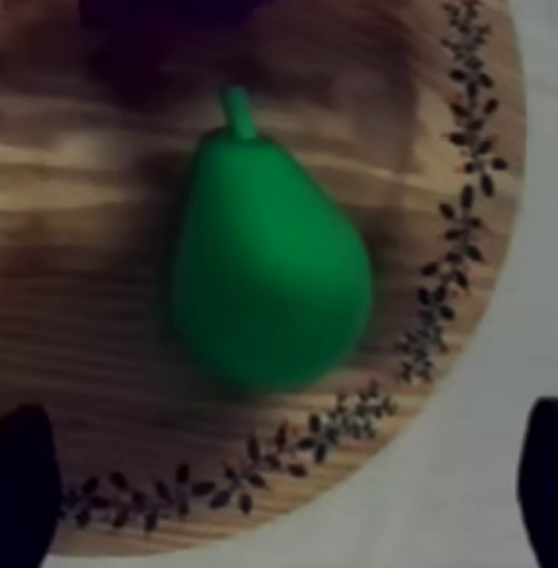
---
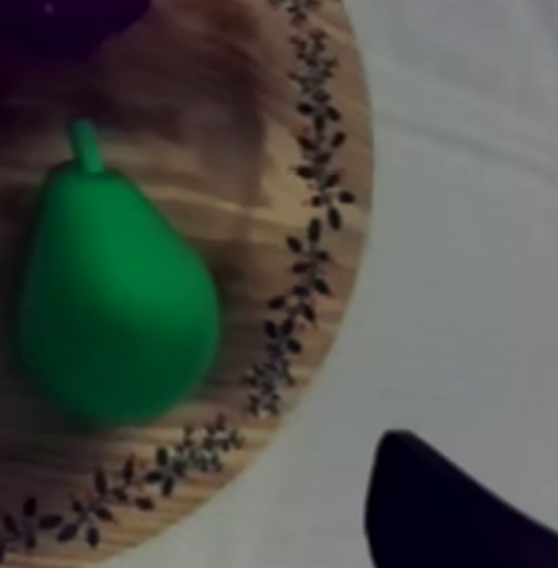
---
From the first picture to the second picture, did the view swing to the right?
yes
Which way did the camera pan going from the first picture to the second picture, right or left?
right
